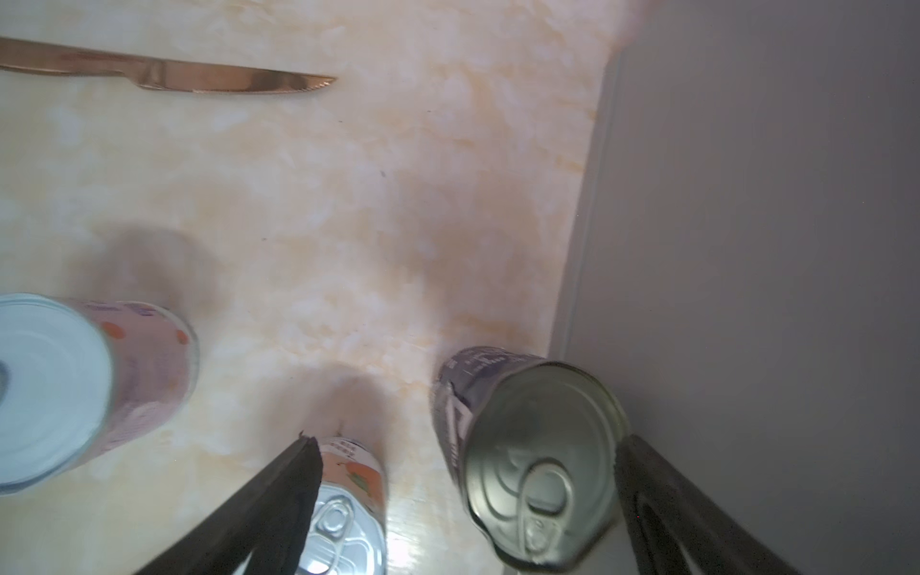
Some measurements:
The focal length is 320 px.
If I wanted my jaws lined up with the white-lidded tin at (97,362), how far would I slide sideways? No need to be exact.
Answer: left: 6 in
the move, not forward, that aims the claw at the knife at (187,80)? No need to be exact.
Answer: left: 7 in and up: 4 in
Which way, and how far, should the hand shift sideways to be centered on the dark-labelled tall can at (532,424)? No need to be exact.
Answer: right: 1 in
Approach-axis distance from fingertips to the white-lidded tin at (97,362), please. No need to be exact.
Answer: 2 in
